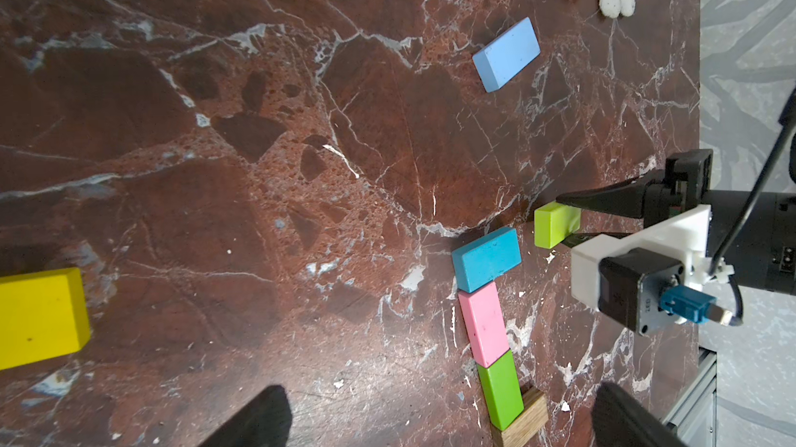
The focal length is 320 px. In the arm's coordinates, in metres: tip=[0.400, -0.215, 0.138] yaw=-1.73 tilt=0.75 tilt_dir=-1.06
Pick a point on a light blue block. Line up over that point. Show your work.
Light blue block: pixel (506, 56)
Spot straight below the gripper: (321, 302)
Offset right in the picture: about 0.136 m
Offset up in the picture: about 0.164 m
Picture right, in the arm's axes = (cos(yaw), sin(yaw)) = (cos(-1.73), sin(-1.73)) = (-0.159, -0.987)
Picture up, in the arm's axes = (-sin(yaw), cos(yaw)) = (0.987, -0.159)
Move = offset right * picture right + offset up * picture up = 0.136 * (-0.159, -0.987) + 0.164 * (0.987, -0.159) = (0.140, -0.160) m
New position = tip + move = (0.400, -0.215) + (0.140, -0.160) = (0.540, -0.375) m
Distance to move = sqrt(0.140^2 + (-0.160)^2) = 0.213 m
Lined up before the move (within 0.02 m)? 0.213 >= 0.02, so no
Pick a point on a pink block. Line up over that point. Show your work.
Pink block: pixel (480, 304)
Spot straight below the gripper: (321, 302)
Offset right in the picture: about 0.115 m
Offset up in the picture: about -0.017 m
Picture right, in the arm's axes = (cos(yaw), sin(yaw)) = (cos(-1.73), sin(-1.73)) = (-0.159, -0.987)
Picture up, in the arm's axes = (-sin(yaw), cos(yaw)) = (0.987, -0.159)
Move = offset right * picture right + offset up * picture up = 0.115 * (-0.159, -0.987) + (-0.017) * (0.987, -0.159) = (-0.035, -0.111) m
New position = tip + move = (0.400, -0.215) + (-0.035, -0.111) = (0.365, -0.326) m
Distance to move = sqrt((-0.035)^2 + (-0.111)^2) = 0.116 m
Lined up before the move (within 0.02 m)? 0.116 >= 0.02, so no
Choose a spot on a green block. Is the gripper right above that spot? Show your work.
Green block: pixel (496, 376)
Spot straight below the gripper: (321, 302)
Offset right in the picture: about 0.135 m
Offset up in the picture: about -0.078 m
Picture right, in the arm's axes = (cos(yaw), sin(yaw)) = (cos(-1.73), sin(-1.73)) = (-0.159, -0.987)
Picture up, in the arm's axes = (-sin(yaw), cos(yaw)) = (0.987, -0.159)
Move = offset right * picture right + offset up * picture up = 0.135 * (-0.159, -0.987) + (-0.078) * (0.987, -0.159) = (-0.098, -0.121) m
New position = tip + move = (0.400, -0.215) + (-0.098, -0.121) = (0.302, -0.336) m
Distance to move = sqrt((-0.098)^2 + (-0.121)^2) = 0.156 m
Lined up (within 0.02 m)? 0.156 >= 0.02, so no
